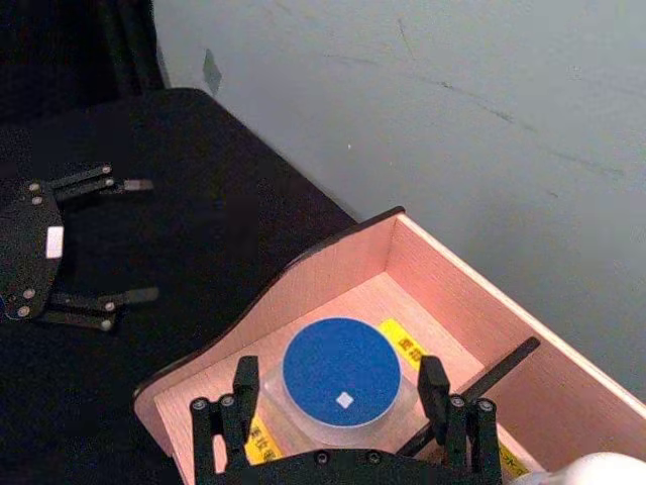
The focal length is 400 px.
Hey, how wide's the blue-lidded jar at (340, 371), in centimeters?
About 4.9 centimeters.
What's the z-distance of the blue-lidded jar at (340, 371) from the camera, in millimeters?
About 173 millimeters.
